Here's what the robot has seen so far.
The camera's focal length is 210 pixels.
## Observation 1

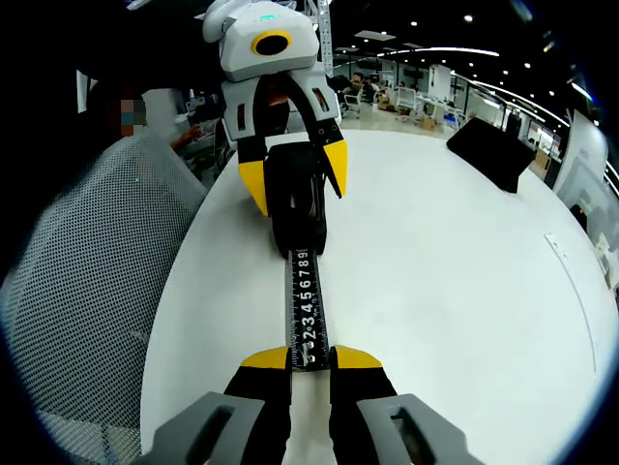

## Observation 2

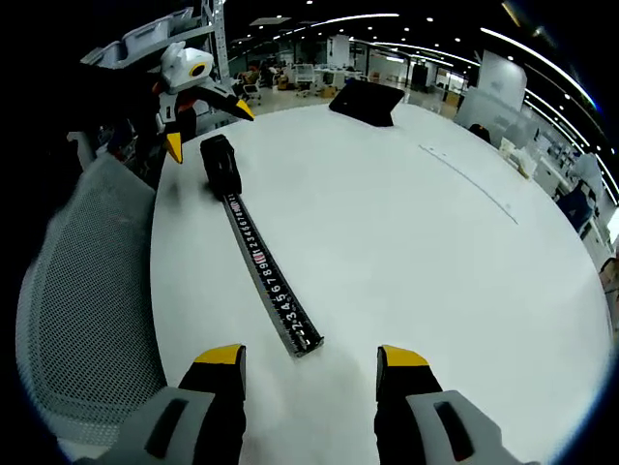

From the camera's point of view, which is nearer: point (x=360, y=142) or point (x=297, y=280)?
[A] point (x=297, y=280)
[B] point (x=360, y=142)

[A]

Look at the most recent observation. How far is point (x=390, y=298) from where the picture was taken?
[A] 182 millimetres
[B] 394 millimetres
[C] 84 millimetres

[A]

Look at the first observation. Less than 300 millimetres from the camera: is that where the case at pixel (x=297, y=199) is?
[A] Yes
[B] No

[A]

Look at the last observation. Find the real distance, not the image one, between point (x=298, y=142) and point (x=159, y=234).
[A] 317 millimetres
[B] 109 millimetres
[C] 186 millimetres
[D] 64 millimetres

[A]

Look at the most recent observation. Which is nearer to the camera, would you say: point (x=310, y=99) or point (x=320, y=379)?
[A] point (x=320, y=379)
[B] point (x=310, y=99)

[A]

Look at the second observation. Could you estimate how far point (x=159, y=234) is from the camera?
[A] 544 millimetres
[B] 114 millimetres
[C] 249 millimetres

[C]

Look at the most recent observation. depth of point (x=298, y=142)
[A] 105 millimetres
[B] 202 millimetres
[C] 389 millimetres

[C]

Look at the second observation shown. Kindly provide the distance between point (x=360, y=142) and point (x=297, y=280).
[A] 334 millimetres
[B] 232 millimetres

[A]

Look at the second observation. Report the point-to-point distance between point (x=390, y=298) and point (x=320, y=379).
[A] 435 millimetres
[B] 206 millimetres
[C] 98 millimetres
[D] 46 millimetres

[C]

